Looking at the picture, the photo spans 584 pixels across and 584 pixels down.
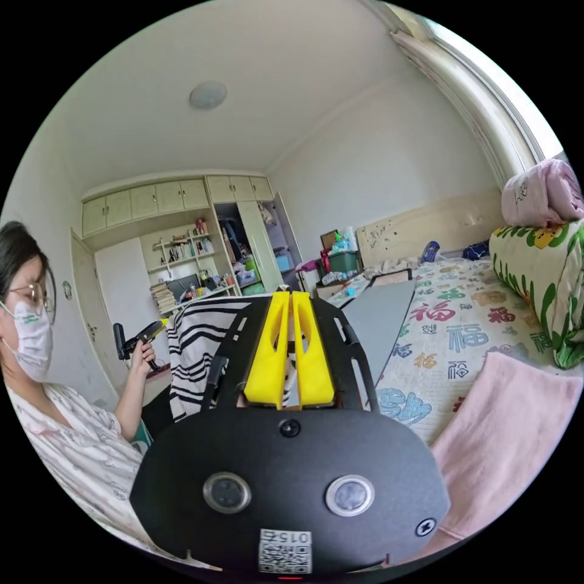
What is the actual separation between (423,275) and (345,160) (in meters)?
1.967

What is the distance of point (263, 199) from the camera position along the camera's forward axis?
9.854ft

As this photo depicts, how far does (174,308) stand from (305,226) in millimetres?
2438

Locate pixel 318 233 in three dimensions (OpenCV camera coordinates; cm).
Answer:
(46.7, -103.2, 271.0)

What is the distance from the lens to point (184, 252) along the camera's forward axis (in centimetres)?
254.5

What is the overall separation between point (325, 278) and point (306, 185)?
166.4 centimetres

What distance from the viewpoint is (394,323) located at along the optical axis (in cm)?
68.1

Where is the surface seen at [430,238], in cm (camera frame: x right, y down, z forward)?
(159.1, -66.1, 150.2)

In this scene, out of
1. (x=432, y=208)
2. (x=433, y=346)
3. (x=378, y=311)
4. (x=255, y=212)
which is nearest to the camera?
(x=433, y=346)

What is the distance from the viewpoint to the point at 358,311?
1008 mm

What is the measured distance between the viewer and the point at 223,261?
2.682 metres

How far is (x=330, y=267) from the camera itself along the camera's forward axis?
2.361 metres

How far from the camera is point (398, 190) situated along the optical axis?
164.5cm

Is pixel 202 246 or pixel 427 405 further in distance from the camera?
pixel 202 246

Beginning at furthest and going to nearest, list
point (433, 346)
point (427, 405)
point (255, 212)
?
point (255, 212) > point (433, 346) > point (427, 405)

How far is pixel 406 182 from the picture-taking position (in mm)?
1532

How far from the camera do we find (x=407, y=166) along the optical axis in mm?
1427

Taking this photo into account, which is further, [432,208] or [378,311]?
[432,208]

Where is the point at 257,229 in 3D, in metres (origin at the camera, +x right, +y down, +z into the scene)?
(-0.590, -1.199, 2.895)

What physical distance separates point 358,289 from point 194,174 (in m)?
3.053

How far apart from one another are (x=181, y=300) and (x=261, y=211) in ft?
7.095

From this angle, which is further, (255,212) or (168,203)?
(255,212)

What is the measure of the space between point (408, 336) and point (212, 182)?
331.1 cm
